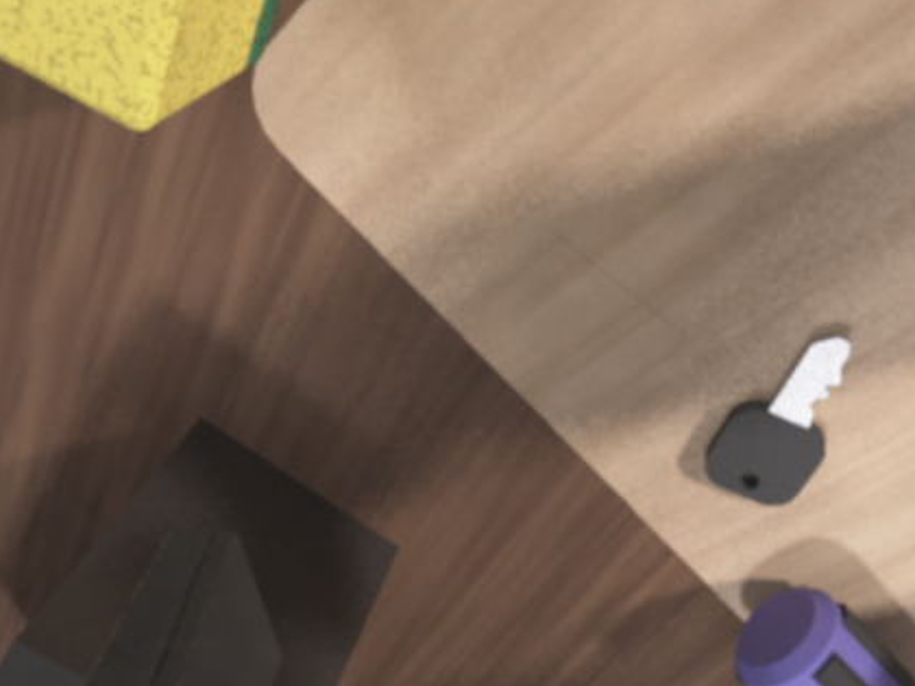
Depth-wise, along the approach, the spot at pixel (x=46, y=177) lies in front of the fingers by 0.09m.
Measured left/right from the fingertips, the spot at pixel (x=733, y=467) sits 0.02m right.
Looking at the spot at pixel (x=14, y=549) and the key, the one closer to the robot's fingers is the key.
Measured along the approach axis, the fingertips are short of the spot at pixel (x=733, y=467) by 0.07m.
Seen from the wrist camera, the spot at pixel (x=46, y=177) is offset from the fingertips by 0.11m left.
